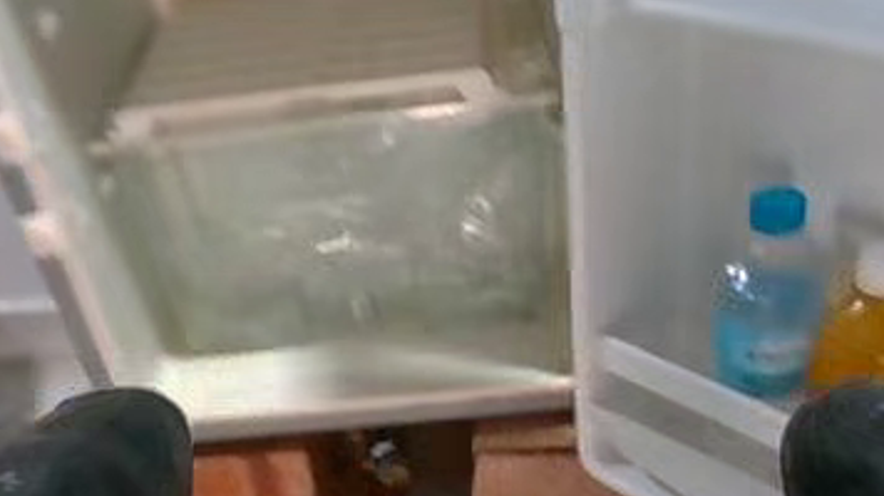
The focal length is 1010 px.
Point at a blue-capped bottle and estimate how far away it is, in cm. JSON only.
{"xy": [771, 288], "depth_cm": 56.4}
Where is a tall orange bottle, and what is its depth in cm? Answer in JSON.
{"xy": [882, 328], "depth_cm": 53.1}
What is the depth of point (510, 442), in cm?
89.3
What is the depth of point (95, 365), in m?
0.843
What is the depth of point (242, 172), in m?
0.834
